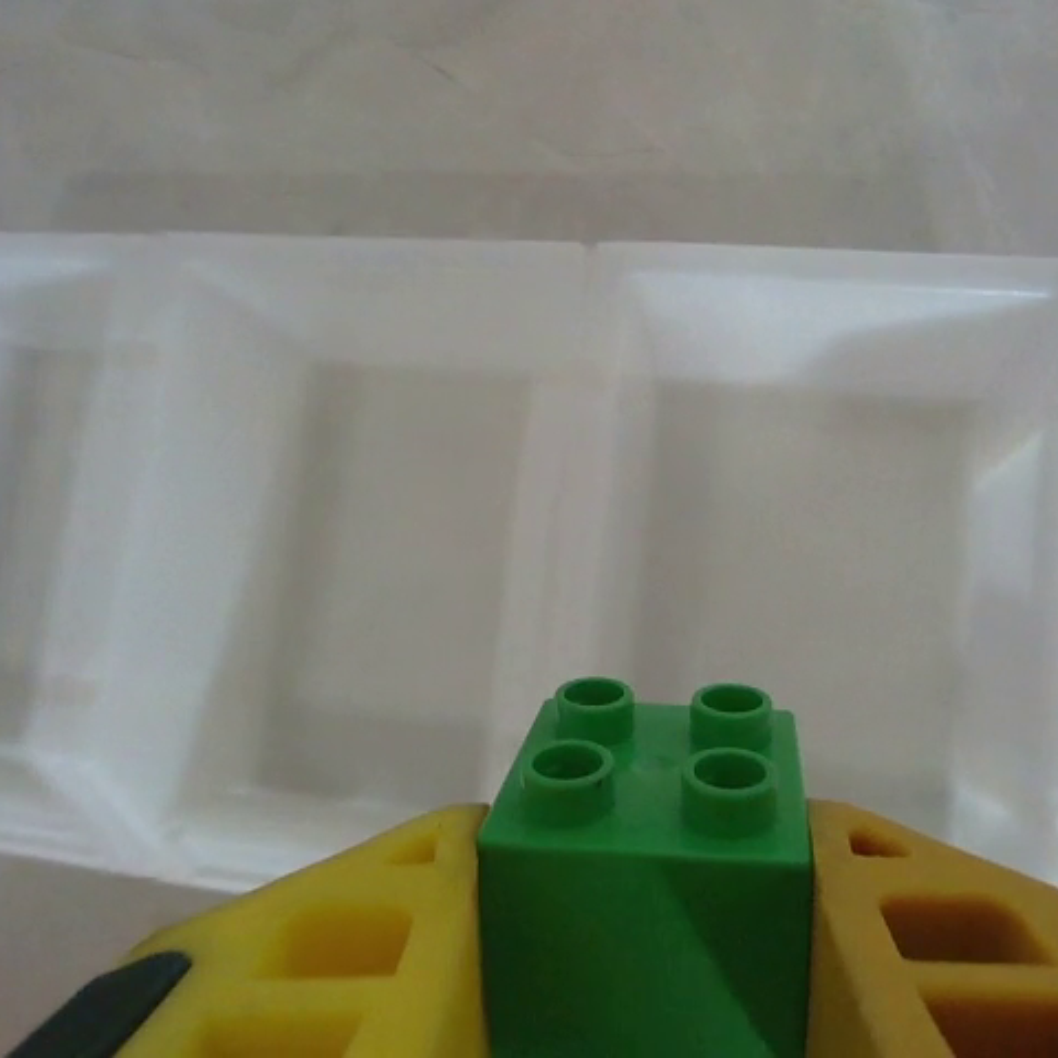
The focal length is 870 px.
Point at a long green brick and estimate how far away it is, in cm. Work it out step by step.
Position in the image: (644, 836)
Endpoints: (481, 868), (810, 868)
Size in the image = 810 - 481 = 329 px
Physical size ~ 2.9 cm
Distance = focal length * physical size / size in the image = 870 * 2.9 / 329 = 7.7 cm
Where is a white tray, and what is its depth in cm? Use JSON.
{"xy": [296, 508], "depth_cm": 29.4}
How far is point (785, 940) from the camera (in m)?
0.073
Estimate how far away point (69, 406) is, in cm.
31.8
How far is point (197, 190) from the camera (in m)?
0.328
